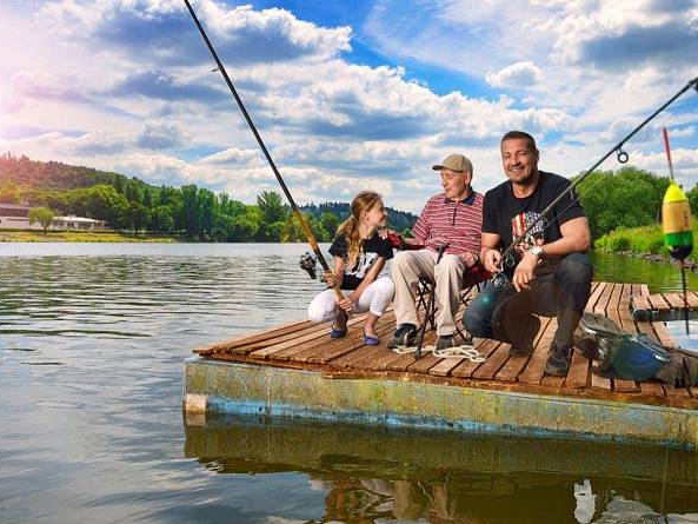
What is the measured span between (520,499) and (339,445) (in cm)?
146

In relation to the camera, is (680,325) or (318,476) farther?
(680,325)

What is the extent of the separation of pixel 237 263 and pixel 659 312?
3457 cm

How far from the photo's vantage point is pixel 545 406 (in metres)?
4.98

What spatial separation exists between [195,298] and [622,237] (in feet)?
130

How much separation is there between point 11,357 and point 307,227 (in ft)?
15.4

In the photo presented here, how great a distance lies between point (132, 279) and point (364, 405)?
20.7 m

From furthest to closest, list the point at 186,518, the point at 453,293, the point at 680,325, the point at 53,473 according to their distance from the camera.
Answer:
the point at 680,325 > the point at 453,293 > the point at 53,473 > the point at 186,518

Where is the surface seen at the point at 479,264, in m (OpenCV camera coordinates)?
(1.12, 0.02, 6.17)

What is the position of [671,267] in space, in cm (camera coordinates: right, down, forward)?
(1294, 24, 2860)

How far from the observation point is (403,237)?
22.6 feet

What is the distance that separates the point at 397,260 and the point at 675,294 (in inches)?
236

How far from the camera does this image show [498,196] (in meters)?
5.71

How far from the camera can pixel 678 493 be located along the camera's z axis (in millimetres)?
4088

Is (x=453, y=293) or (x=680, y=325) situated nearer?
(x=453, y=293)

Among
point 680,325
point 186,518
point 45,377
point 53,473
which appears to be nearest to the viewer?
point 186,518

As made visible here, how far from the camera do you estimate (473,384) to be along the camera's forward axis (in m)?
5.18

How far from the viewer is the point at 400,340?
20.0ft

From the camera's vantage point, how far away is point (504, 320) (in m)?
5.68

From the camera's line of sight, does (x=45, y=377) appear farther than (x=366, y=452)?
Yes

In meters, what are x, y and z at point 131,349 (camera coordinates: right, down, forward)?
(-2.81, 1.12, 9.48)

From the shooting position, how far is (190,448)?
17.1 ft

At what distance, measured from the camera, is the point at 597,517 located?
380cm
